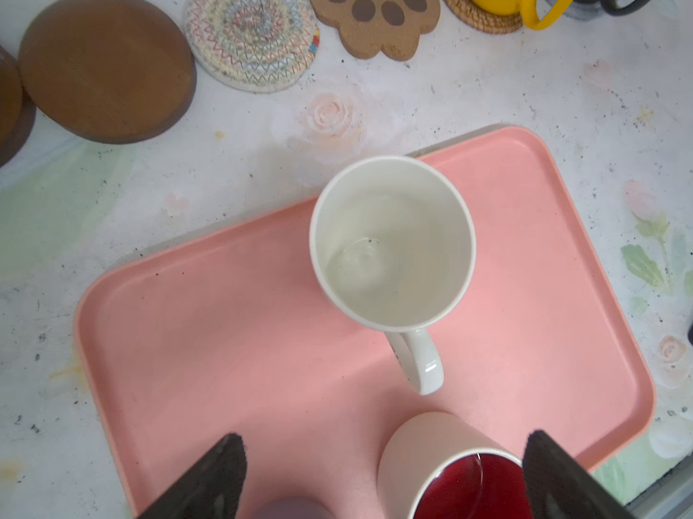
**Question:** Straight-line distance, gripper fingertips to the tray @ (x=218, y=345)? No need to be exact. Tell me briefly.
**Answer:** Distance is 18cm.

**Question:** Which way must you shift to be aligned with the white cup @ (x=403, y=207): left or right? Tell me briefly.
**Answer:** Right!

**Question:** How much do I need to move up or down, in my own frame, to center the gripper on the white cup @ (x=403, y=207)? No need to be exact. Tell me briefly.
**Answer:** 3cm up relative to the gripper axis.

**Question:** Moving forward 8cm along where it's aimed, does the hand stay short of the white cup @ (x=403, y=207)?
**Answer:** Yes

